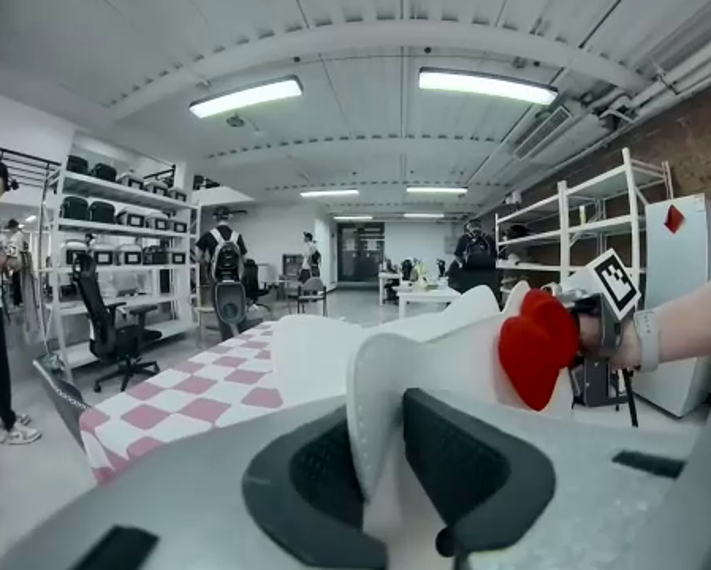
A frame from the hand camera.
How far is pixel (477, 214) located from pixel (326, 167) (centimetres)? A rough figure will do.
335

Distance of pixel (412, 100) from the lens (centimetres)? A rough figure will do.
230

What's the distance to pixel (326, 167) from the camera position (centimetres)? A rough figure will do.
440

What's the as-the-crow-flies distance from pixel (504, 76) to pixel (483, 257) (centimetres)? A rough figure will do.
183

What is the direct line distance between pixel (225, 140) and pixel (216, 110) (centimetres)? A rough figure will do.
159

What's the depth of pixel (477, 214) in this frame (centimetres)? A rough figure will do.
468

